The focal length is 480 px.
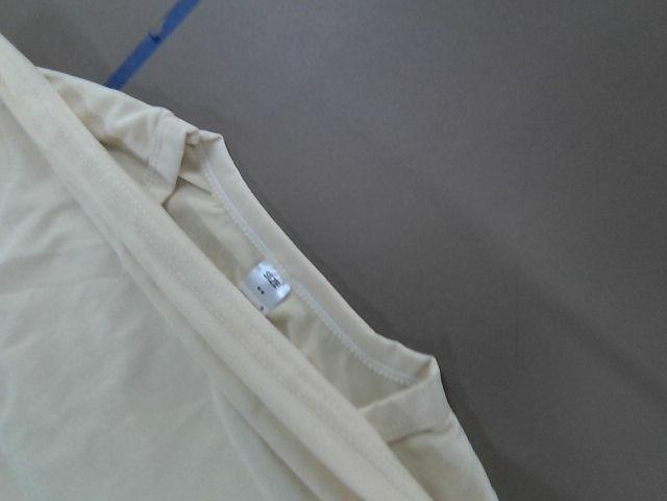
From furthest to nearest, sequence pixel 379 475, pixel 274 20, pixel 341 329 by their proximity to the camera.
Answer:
pixel 274 20 > pixel 341 329 > pixel 379 475

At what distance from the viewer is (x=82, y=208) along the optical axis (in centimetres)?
24.8

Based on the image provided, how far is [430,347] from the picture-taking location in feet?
0.695

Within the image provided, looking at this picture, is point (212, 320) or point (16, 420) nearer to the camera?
point (212, 320)

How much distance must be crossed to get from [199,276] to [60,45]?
0.536 feet

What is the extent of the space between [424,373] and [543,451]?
0.186 ft

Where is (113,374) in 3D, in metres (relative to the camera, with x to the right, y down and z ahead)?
(-0.110, 0.062, 0.239)

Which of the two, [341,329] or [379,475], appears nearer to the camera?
[379,475]

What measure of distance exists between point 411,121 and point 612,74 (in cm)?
8.6

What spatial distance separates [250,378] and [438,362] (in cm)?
8.2

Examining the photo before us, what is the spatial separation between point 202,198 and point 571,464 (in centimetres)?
20.3

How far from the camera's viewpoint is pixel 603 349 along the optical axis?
0.643ft

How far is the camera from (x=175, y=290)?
0.217m

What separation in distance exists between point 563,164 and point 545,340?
0.075 metres

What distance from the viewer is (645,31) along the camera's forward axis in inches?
7.90

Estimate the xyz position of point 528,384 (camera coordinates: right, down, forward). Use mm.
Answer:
(81, 57, 201)

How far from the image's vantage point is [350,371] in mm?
217

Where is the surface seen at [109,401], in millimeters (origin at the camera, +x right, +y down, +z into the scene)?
(-110, 75, 236)

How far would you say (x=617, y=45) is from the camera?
203 mm

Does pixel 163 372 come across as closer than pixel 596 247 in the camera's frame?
No

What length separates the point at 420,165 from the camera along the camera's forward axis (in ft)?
0.716

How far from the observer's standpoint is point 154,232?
0.727 feet

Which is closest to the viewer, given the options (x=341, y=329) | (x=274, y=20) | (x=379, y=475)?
(x=379, y=475)
